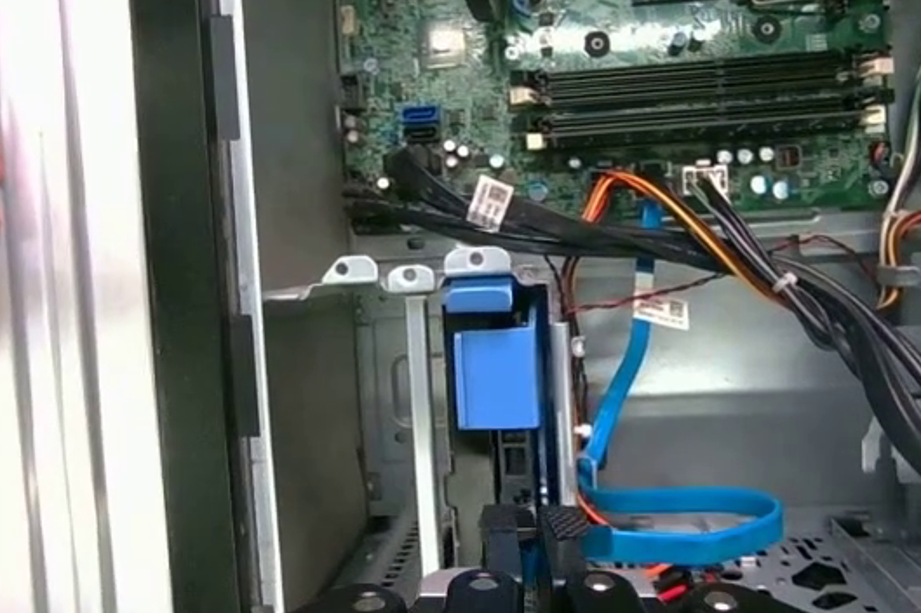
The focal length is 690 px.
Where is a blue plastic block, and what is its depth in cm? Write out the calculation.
Pixel: (495, 359)
Edges: (493, 330), (500, 429)
Apparent size = sqrt((500 - 493)**2 + (429 - 330)**2) = 99 px
Actual size ~ 2.6 cm
Distance = focal length * actual size / apparent size = 690 * 2.6 / 99 = 18.1 cm
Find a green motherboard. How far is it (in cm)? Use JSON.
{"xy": [606, 40], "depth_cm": 31.1}
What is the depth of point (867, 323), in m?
0.24
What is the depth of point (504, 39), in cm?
31.8
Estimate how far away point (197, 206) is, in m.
0.17
